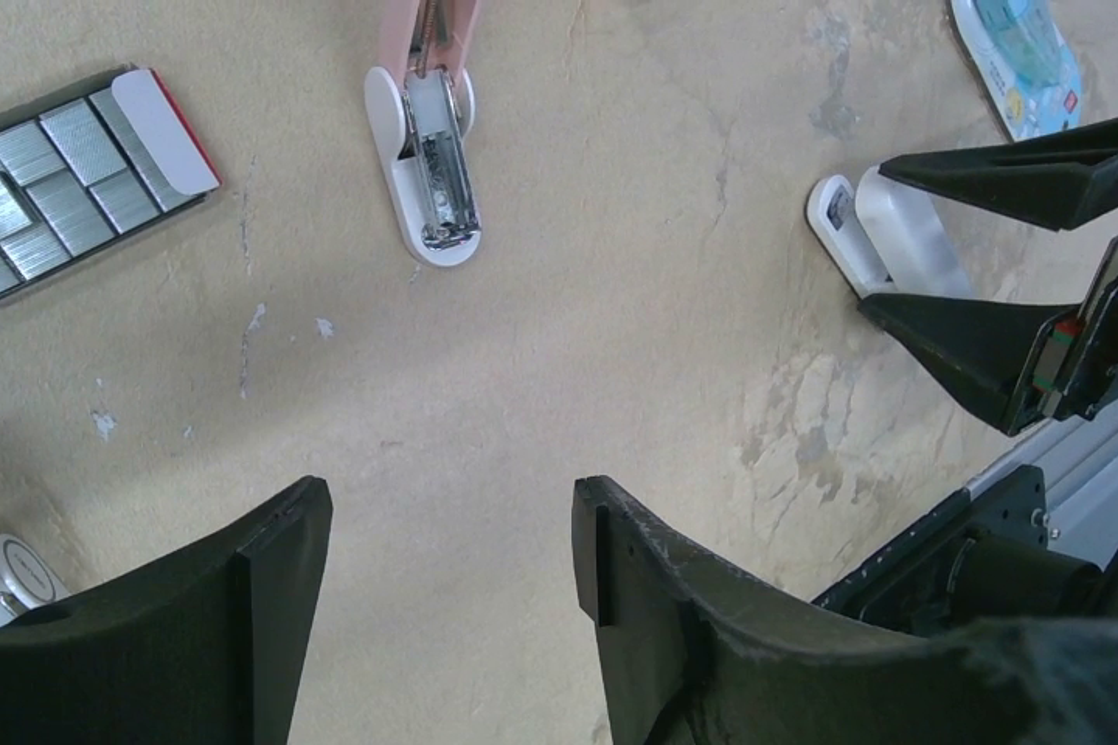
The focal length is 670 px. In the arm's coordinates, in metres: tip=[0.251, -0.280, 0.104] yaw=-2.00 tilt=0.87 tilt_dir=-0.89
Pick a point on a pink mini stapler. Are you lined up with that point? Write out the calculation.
Pink mini stapler: at (418, 81)
Going straight down, the gripper lands at: (347, 432)
Offset right in the image ≈ 0.015 m
Offset up in the image ≈ 0.110 m
Image right, in the arm's axes = (cos(yaw), sin(yaw)) = (cos(-2.00), sin(-2.00)) = (-0.416, -0.909)
Image up, in the arm's axes = (-sin(yaw), cos(yaw)) = (0.909, -0.416)
Move = offset right × image right + offset up × image up = 0.015 × (-0.416, -0.909) + 0.110 × (0.909, -0.416) = (0.094, -0.059) m
New position = tip + move = (0.251, -0.280) + (0.094, -0.059) = (0.345, -0.339) m
Length of the move = √(0.094² + (-0.059)²) = 0.111 m
Lined up (within 0.02 m)? 0.111 ≥ 0.02, so no
